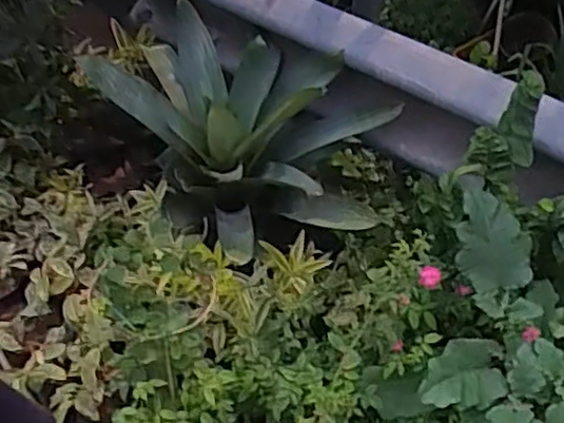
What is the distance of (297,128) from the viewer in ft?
5.41

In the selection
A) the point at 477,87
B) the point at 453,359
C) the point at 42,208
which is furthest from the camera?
the point at 42,208

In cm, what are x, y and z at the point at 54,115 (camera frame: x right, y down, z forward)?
(-56.8, -24.0, 180.2)

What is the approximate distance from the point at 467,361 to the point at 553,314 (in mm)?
203

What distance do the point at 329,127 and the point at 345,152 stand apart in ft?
0.73

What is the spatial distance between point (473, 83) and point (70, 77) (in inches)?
38.74

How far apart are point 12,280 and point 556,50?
79.80 inches

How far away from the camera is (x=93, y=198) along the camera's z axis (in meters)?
1.80

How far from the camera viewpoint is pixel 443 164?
1.53m

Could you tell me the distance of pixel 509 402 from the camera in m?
1.25

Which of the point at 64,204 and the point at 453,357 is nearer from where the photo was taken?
the point at 453,357

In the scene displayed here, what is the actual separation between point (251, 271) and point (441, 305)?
0.40m

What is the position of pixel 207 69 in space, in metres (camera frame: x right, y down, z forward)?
(-0.183, -0.348, 1.747)

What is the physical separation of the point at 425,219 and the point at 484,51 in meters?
0.75

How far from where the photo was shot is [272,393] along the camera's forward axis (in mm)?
1355

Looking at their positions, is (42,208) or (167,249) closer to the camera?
(167,249)

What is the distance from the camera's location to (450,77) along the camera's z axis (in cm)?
143.5

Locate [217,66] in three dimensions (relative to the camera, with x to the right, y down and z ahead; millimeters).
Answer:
(-156, -351, 1734)

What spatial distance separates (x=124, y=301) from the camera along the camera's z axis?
1333 millimetres

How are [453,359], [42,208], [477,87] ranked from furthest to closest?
[42,208], [477,87], [453,359]

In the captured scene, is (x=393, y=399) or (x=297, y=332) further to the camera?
(x=297, y=332)

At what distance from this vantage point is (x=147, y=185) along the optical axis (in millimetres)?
1764

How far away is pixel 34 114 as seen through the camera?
71.68 inches
